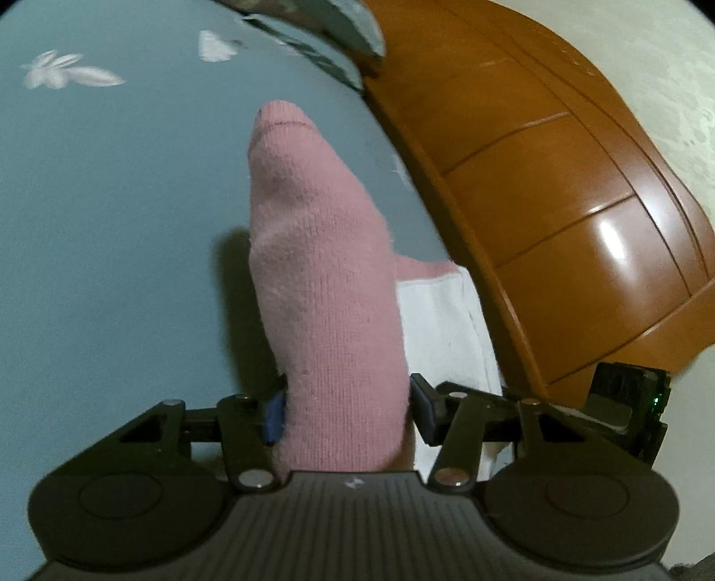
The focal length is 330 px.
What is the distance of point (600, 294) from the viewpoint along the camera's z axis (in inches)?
19.68

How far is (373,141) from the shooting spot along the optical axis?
2.320ft

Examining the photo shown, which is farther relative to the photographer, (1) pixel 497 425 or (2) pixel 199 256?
(2) pixel 199 256

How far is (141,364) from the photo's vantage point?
0.156m

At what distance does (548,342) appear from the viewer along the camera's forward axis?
0.551m

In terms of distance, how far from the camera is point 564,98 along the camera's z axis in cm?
58.2

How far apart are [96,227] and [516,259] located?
672 mm

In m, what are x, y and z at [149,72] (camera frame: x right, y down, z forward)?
(-0.229, -0.257, 0.253)

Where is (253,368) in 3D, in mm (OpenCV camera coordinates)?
(-67, 46, 215)

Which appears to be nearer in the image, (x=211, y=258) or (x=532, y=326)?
(x=211, y=258)

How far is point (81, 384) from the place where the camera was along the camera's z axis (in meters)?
0.122

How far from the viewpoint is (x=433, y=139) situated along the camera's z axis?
0.749 metres

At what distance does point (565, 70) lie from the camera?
0.594 metres

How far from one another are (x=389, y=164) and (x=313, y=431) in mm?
705

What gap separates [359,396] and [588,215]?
0.676 m

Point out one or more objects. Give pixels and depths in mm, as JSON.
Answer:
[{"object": "glossy wooden headboard", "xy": [559, 224], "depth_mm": 562}]

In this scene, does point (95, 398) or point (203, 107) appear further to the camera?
point (203, 107)

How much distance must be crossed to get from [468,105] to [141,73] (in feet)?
2.436
